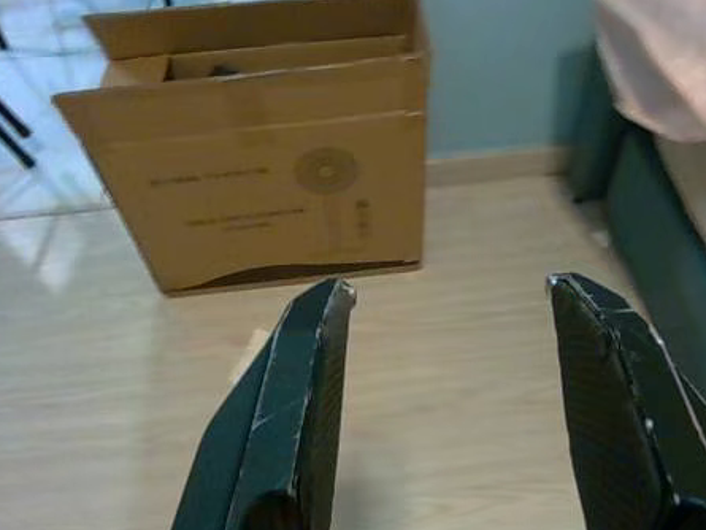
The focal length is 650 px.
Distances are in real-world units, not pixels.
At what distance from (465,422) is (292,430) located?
0.887m

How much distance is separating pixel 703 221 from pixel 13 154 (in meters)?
1.240

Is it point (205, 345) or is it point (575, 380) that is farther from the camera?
point (205, 345)

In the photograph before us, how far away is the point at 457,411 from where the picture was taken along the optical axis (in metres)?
0.932

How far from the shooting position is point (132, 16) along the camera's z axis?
88.8 centimetres

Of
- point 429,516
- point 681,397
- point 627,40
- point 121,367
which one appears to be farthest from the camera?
point 121,367

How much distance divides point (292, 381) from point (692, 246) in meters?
0.868

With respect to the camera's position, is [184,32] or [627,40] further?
[184,32]

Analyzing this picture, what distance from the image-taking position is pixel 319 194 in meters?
0.931

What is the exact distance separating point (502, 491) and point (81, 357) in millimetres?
660

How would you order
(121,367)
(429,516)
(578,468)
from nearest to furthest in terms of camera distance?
(578,468), (429,516), (121,367)

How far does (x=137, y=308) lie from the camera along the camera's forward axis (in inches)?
43.39

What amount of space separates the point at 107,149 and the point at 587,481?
2.785 feet

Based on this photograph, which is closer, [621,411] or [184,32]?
[621,411]

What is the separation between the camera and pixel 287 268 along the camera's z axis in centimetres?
107.4

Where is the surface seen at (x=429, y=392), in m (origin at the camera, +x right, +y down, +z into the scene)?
(0.113, 0.186, 0.955)

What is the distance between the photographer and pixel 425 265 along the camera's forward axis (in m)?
1.097

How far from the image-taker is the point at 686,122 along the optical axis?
66.3 centimetres

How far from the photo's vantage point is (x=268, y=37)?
92.8 centimetres

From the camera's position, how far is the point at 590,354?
88 mm

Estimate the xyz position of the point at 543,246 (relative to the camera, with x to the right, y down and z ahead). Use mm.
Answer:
(328, -31, 1098)

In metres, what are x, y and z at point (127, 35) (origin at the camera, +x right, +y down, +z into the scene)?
(-0.308, -0.316, 0.913)

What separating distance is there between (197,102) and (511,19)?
479 mm
